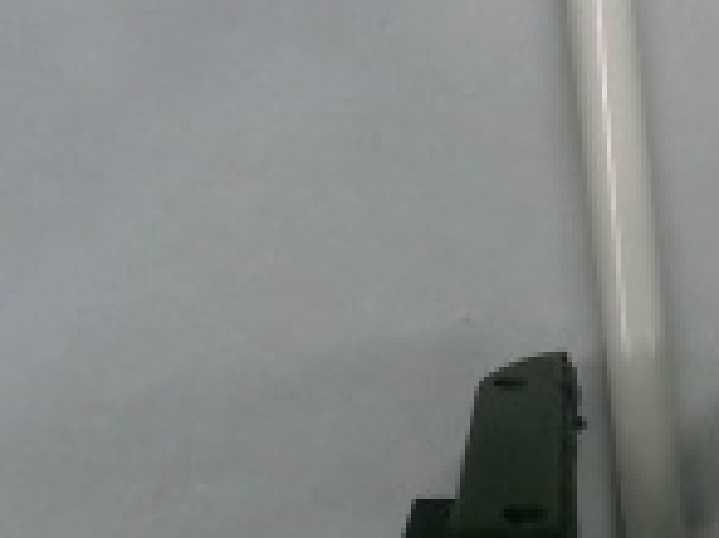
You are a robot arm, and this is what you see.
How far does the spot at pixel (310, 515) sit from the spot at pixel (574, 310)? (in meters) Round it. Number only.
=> 0.04
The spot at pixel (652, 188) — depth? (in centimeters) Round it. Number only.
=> 11
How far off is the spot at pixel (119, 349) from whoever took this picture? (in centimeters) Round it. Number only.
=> 12
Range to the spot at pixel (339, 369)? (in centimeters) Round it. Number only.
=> 12
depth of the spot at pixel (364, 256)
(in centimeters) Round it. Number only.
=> 12
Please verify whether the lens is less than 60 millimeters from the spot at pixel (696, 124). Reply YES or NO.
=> NO
